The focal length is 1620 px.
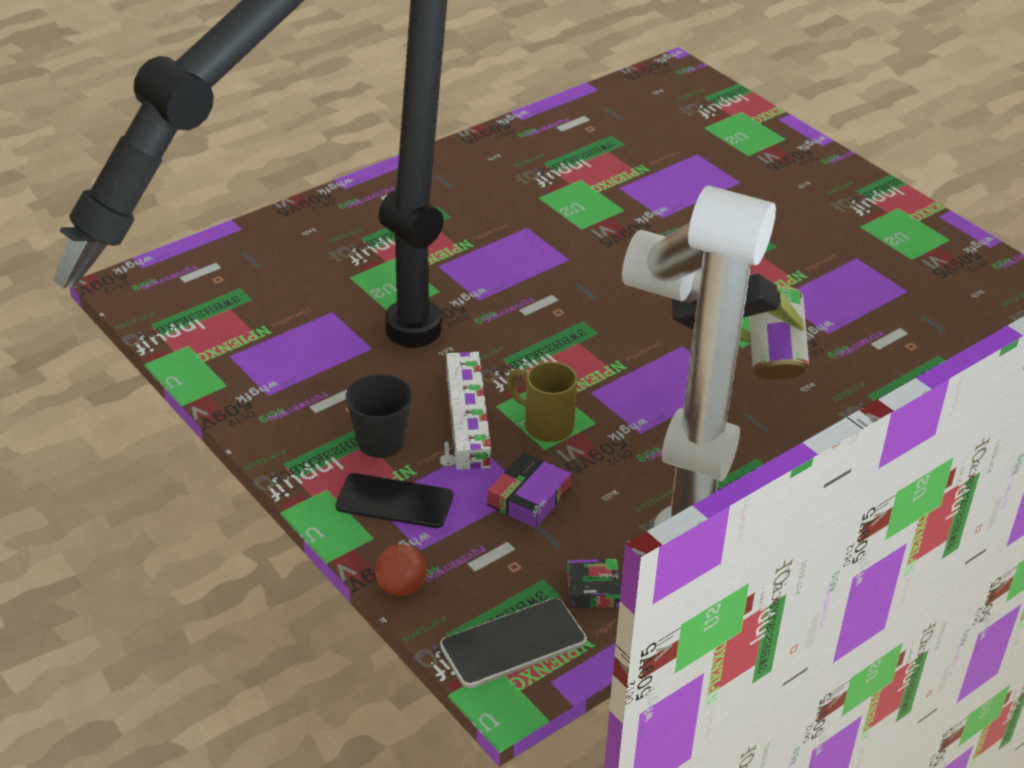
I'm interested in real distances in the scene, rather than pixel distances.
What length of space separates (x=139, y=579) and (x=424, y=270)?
1.113 metres

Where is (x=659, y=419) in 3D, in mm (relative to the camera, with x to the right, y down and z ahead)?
(202, 49, 2212)

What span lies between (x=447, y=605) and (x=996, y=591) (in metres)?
0.656

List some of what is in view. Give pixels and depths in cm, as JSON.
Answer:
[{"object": "phone", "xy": [512, 642], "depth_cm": 189.6}, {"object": "mug", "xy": [547, 400], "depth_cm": 212.5}]

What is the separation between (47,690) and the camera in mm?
2843

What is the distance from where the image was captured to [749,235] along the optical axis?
66.22 inches

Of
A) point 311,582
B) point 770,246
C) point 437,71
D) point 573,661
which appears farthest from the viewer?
point 311,582

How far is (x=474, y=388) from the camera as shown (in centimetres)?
219.8

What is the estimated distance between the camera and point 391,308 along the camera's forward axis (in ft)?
7.639

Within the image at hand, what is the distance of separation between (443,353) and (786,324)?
0.493 meters

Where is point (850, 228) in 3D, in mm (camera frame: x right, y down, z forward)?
(537, -247, 2566)

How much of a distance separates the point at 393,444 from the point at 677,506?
1.306 ft

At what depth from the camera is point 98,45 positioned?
456.9 centimetres

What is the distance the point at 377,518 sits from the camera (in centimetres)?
205.5

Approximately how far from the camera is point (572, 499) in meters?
2.091

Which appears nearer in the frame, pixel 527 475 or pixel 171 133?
pixel 171 133

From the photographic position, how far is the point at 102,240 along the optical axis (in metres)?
1.808

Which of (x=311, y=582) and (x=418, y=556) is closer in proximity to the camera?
(x=418, y=556)
